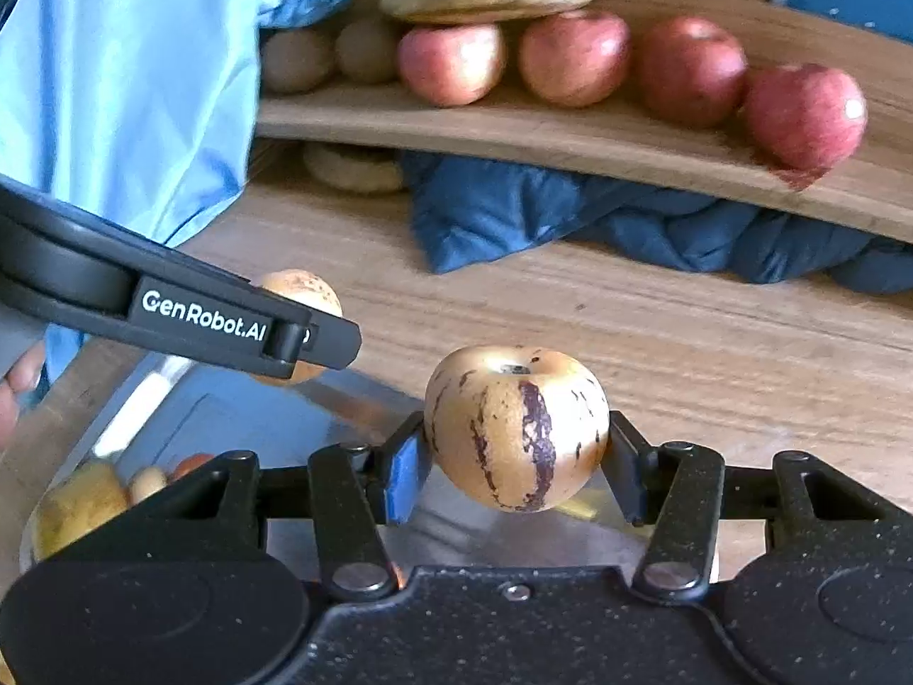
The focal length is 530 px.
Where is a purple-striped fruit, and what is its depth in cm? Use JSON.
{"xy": [517, 435], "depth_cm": 11.3}
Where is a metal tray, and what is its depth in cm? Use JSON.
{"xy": [227, 410], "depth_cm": 24.4}
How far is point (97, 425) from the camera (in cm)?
21.8
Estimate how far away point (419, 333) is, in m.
0.280
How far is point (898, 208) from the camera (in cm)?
23.7
